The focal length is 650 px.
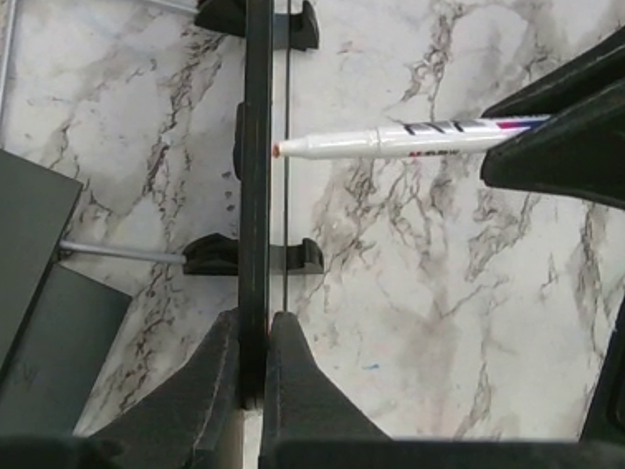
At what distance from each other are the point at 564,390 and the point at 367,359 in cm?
14.1

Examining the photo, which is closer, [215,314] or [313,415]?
[313,415]

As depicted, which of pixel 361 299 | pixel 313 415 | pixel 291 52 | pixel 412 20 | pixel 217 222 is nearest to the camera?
pixel 313 415

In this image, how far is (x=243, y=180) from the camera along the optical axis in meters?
0.12

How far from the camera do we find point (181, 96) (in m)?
0.36

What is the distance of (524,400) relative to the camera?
0.40 meters

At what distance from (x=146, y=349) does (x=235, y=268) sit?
59 mm

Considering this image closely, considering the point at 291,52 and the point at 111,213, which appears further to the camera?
the point at 291,52

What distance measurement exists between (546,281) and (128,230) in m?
0.27

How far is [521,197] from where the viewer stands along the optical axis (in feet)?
1.44

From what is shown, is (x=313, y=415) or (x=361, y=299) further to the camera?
(x=361, y=299)

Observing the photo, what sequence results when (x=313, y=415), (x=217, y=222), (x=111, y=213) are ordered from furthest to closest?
(x=217, y=222), (x=111, y=213), (x=313, y=415)

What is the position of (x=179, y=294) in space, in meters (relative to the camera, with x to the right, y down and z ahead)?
(-0.068, 0.031, 0.327)

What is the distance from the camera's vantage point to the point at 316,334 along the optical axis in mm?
352

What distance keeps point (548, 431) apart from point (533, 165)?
0.26 m

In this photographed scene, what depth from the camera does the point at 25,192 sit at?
260 millimetres

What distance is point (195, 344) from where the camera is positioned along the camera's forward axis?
1.062 feet

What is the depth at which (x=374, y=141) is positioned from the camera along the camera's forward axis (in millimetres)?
190

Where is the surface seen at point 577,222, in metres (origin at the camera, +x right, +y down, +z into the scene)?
(0.184, -0.008, 0.455)

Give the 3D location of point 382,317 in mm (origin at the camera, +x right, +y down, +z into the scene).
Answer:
(40, 48, 371)

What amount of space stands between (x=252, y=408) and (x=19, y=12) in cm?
29.2

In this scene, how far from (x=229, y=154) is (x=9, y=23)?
13.0 cm

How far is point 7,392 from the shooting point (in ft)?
0.85
